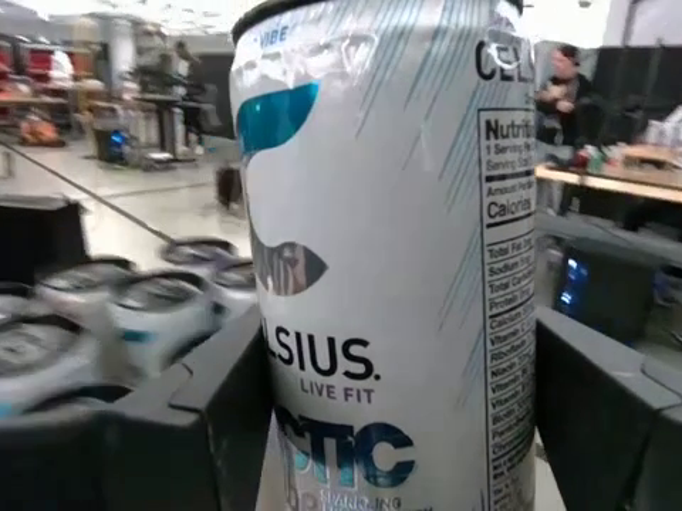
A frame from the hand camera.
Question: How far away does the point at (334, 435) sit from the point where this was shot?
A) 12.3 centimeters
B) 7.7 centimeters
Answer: B) 7.7 centimeters

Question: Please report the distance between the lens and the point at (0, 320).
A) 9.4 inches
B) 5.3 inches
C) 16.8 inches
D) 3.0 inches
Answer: A) 9.4 inches

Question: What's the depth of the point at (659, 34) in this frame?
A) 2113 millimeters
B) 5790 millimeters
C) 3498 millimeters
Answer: C) 3498 millimeters

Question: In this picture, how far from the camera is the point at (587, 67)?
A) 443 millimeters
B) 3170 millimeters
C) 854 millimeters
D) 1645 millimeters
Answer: B) 3170 millimeters

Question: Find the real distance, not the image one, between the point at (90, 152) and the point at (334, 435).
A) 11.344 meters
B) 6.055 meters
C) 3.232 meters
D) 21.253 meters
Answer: B) 6.055 meters

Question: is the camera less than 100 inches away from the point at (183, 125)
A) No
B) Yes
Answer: A) No

